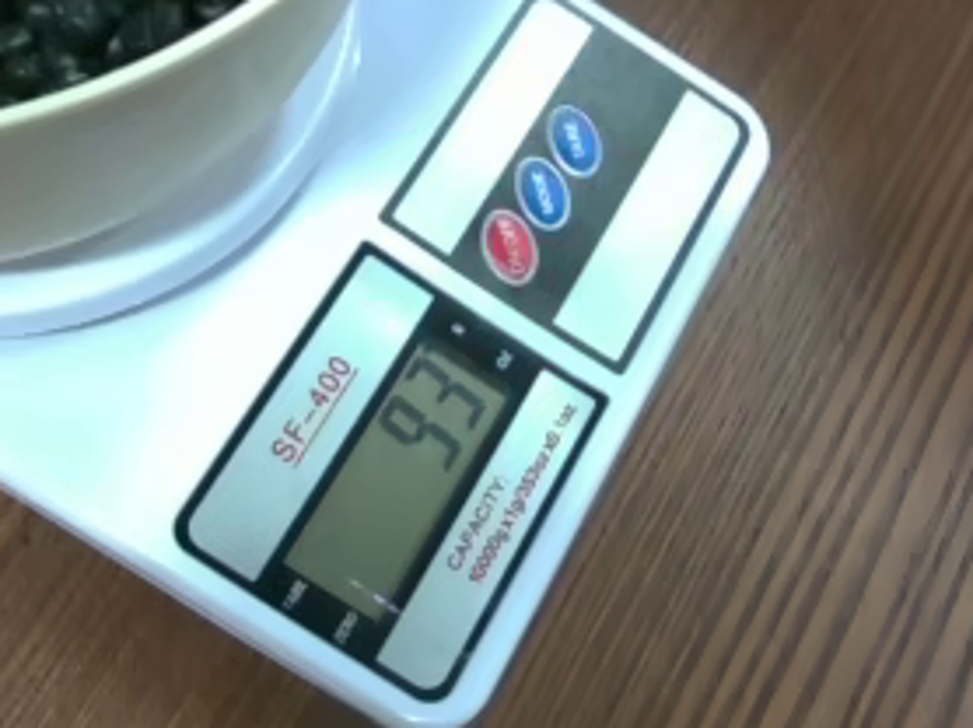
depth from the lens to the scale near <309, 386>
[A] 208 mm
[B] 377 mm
[A]
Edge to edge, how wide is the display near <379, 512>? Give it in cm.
2.0 cm
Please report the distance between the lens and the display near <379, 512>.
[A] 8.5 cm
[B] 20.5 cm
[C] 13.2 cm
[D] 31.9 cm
[B]
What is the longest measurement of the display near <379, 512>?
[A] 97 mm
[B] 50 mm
[B]
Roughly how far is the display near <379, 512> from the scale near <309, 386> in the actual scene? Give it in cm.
2.6 cm
